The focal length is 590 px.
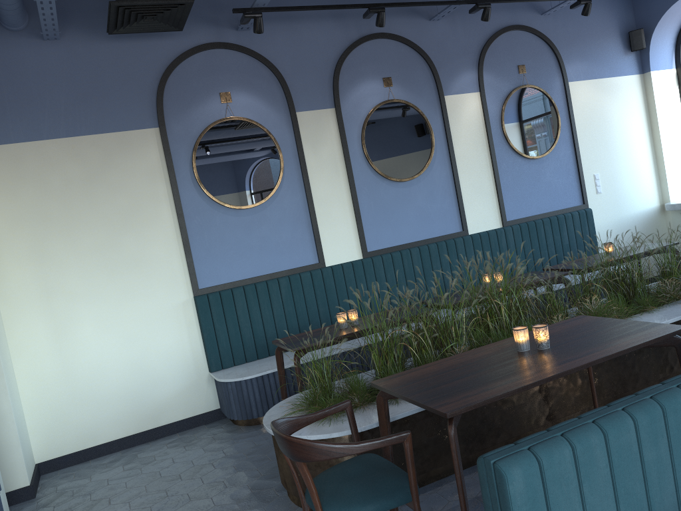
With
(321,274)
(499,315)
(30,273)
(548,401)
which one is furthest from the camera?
(321,274)

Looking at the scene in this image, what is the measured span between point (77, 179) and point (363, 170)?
8.73ft

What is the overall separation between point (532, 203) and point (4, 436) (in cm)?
564

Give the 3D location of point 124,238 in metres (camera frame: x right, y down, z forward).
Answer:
(-1.87, -0.15, 5.08)

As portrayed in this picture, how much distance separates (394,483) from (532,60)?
581 cm

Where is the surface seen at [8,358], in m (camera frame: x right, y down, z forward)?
(-2.59, 0.81, 4.59)

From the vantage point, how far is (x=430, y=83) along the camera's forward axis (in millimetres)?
6319

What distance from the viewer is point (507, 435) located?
3.60 meters

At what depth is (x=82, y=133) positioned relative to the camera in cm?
496

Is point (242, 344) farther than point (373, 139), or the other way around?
point (373, 139)

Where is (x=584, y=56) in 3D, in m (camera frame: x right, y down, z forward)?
(2.97, -2.42, 7.18)

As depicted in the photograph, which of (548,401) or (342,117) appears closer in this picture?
(548,401)

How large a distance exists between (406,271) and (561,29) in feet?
11.8

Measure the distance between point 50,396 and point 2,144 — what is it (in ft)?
6.80

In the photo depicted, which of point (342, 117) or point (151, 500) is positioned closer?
point (151, 500)

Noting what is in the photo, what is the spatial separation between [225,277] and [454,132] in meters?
2.95

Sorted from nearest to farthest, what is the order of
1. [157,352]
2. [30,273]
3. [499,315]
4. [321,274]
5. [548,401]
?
[548,401], [499,315], [30,273], [157,352], [321,274]

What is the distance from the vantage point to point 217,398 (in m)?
5.38

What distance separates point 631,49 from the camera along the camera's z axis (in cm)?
743

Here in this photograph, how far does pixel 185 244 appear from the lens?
207 inches

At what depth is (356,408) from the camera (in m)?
3.49

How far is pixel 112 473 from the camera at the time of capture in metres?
4.53

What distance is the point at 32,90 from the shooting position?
4.82 metres
